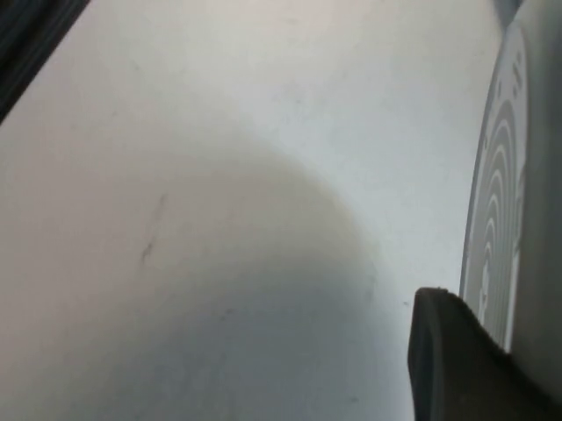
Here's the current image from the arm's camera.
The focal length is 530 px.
Relative to the camera, the surface at (415, 284) is deeper than the surface at (409, 308) by 16.0 cm.
The distance between the lens and the surface at (450, 391) is 7.3 cm.
The actual distance between the surface at (415, 284) and the surface at (450, 391) is close to 19.5 cm.
